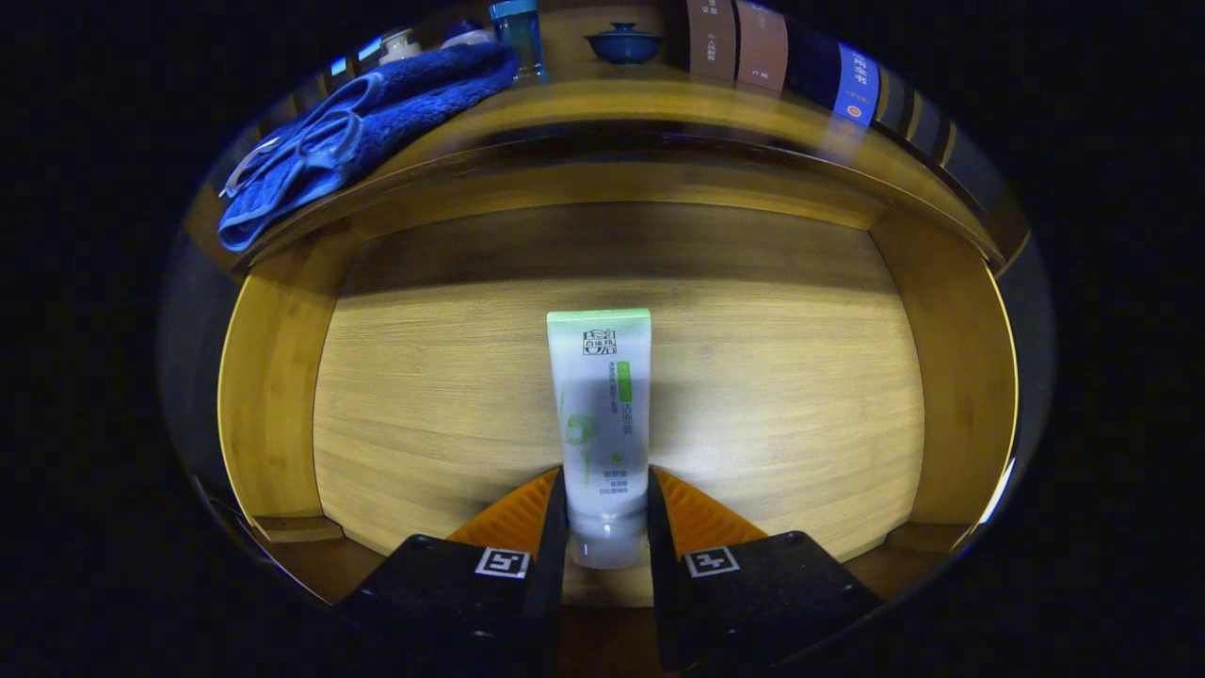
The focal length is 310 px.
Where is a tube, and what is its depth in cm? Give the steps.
Location: (600, 530)
Edges: (561, 441), (647, 437)
Apparent size = √((647 − 561)² + (441 − 437)²) = 86 px
Actual size ≈ 3.3 cm
Distance = focal length × actual size / apparent size = 310 × 3.3 / 86 = 11.9 cm
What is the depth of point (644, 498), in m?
0.12
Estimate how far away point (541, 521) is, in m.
0.09
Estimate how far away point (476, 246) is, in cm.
18.5
